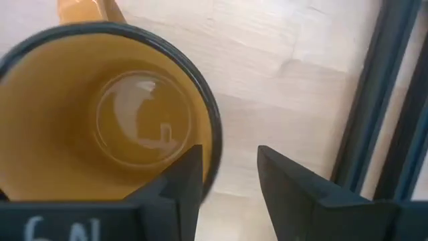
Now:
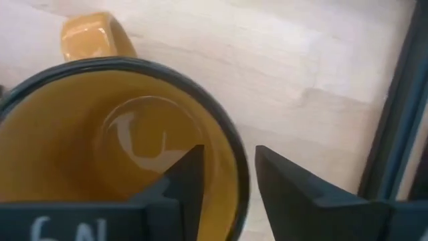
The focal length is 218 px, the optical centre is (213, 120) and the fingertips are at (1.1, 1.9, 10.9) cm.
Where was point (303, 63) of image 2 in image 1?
[282, 34]
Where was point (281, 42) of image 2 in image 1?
[259, 15]
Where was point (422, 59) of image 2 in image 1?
[395, 27]
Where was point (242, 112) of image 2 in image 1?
[223, 83]
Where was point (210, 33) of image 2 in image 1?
[191, 7]
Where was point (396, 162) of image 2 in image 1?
[370, 129]
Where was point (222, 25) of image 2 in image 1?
[202, 0]
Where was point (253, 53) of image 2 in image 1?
[232, 26]
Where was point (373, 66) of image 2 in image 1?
[349, 36]
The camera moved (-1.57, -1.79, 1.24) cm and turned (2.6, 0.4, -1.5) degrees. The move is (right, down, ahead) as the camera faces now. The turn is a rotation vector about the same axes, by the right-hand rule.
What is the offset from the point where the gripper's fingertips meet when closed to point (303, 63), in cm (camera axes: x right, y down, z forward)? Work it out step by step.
In image 1: (282, 34)
Lens distortion: small
Without the rotation = (282, 34) rotated by (-2.6, -0.4, 1.5) degrees = (281, 47)
Disparity in x = 281 - 303 = -22 px
Pixels from centre = 281 - 213 = 68 px
Depth = (focal length * move right - pixels from centre * move ahead) / disparity = (218 * (-1.57) - 68 * 1.24) / (-22) = (-342.26 - 84.32) / (-22) = -426.58 / (-22) = 19.4 cm
Right of the camera: about 8.1 cm
Down from the camera: about -5.2 cm
Offset = (right, down, depth) - fingertips = (8.1, -5.2, 19.4) - (1.1, 1.9, 10.9) = (7.0, -7.1, 8.5) cm
Between the fingers? no
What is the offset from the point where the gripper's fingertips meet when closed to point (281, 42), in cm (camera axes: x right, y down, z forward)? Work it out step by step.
In image 1: (259, 15)
Lens distortion: small
Without the rotation = (259, 15) rotated by (-2.6, -0.4, 1.5) degrees = (259, 28)
Disparity in x = 259 - 281 = -22 px
Pixels from centre = 259 - 213 = 46 px
Depth = (focal length * move right - pixels from centre * move ahead) / disparity = (218 * (-1.57) - 46 * 1.24) / (-22) = (-342.26 - 57.04) / (-22) = -399.3 / (-22) = 18.2 cm
Right of the camera = (x - centre x) * depth / focal length = (281 - 213) * 18.2 / 218 = 5.7 cm
Down from the camera = (y - centre y) * depth / focal length = (42 - 120) * 18.2 / 218 = -6.5 cm
Offset = (right, down, depth) - fingertips = (5.7, -6.5, 18.2) - (1.1, 1.9, 10.9) = (4.6, -8.4, 7.3) cm
Between the fingers? no
